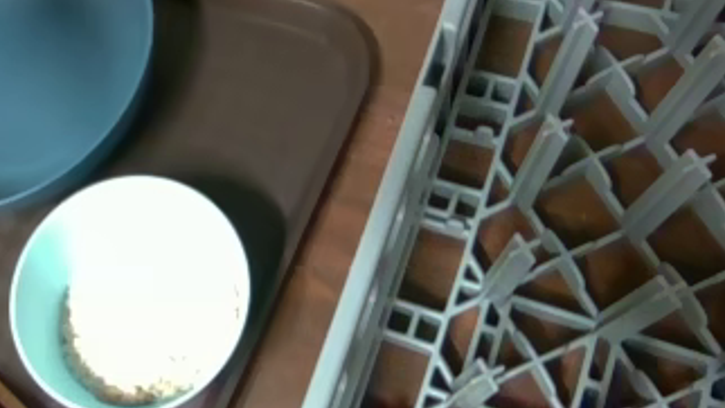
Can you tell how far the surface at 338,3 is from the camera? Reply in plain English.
Close to 0.450 m.
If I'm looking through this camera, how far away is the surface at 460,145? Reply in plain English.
0.405 m or so.
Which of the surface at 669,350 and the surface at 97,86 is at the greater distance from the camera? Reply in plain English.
Farther: the surface at 97,86
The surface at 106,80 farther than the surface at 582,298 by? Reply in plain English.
I'd say 0.058 m.
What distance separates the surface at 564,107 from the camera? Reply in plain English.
That's 0.413 m.
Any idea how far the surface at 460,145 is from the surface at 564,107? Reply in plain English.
Just about 0.057 m.
